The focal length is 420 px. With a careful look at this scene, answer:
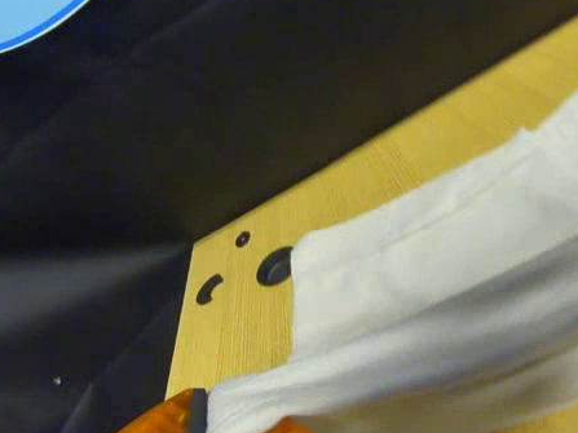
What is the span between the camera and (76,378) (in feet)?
1.779

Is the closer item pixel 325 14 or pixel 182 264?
pixel 325 14

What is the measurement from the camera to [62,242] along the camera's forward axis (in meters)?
0.468

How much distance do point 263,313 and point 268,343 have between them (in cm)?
4.2

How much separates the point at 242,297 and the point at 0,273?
343 millimetres

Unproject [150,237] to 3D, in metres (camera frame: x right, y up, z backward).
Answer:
(-0.177, -0.031, -0.511)

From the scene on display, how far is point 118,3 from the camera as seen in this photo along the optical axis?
26.9 cm

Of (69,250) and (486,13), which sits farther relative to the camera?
(69,250)

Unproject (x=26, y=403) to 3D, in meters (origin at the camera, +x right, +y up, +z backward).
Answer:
(-0.384, -0.337, -0.480)

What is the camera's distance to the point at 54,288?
1.660 ft

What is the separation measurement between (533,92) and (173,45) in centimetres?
38.0

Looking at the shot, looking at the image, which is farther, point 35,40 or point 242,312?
point 242,312

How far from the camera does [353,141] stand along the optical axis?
0.464m

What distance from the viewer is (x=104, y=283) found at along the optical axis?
1.759 feet

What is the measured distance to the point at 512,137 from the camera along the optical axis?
1.118 ft

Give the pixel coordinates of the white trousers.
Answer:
[551,251]

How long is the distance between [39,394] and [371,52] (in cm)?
68.6

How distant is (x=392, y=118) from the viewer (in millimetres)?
448
